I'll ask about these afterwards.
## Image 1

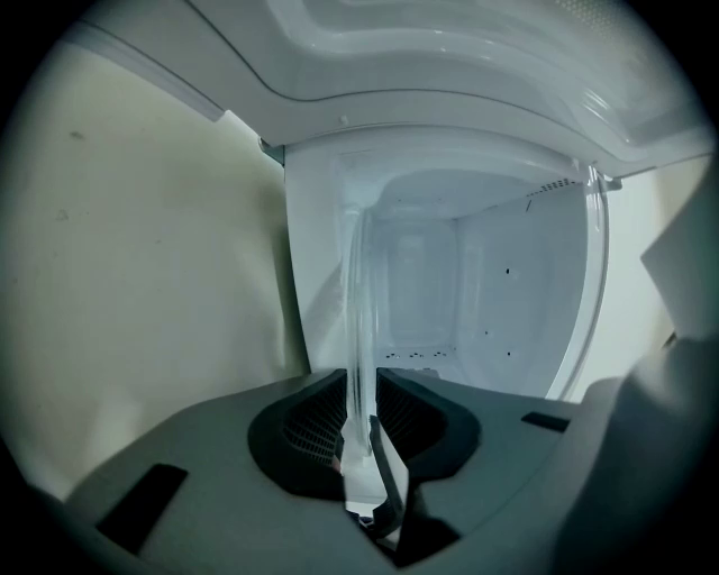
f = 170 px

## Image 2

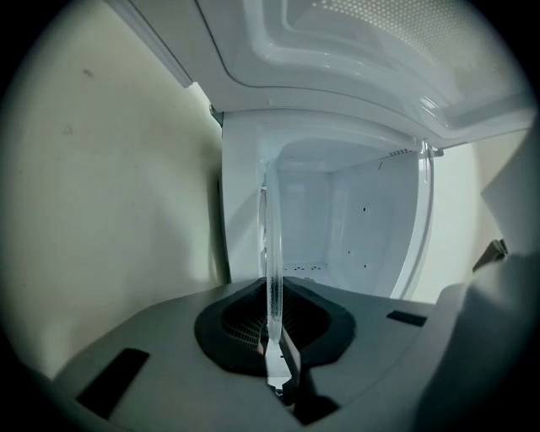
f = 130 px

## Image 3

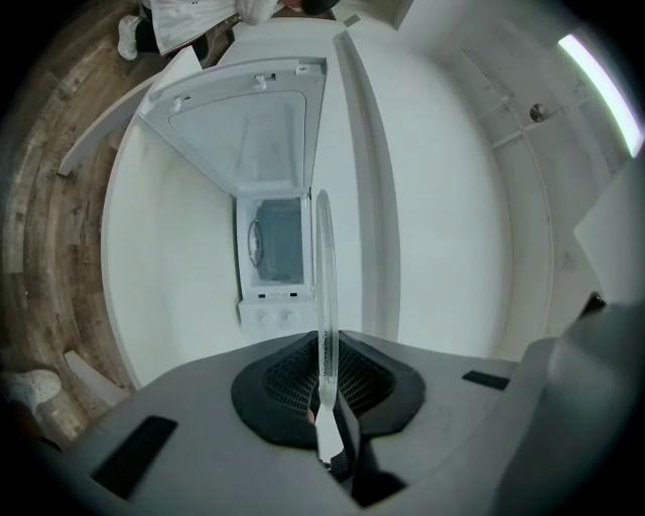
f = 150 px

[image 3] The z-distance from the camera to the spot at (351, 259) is 86.8 centimetres.
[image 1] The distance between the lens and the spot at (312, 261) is 9.5 centimetres.
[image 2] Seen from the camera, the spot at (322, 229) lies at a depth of 31.5 centimetres.
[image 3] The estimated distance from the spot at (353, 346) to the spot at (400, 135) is 118.2 centimetres.
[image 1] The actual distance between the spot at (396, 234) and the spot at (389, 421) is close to 29.2 centimetres.
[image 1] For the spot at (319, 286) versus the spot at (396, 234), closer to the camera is the spot at (319, 286).
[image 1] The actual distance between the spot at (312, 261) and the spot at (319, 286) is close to 1.6 centimetres.
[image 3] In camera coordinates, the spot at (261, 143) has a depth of 22.6 centimetres.
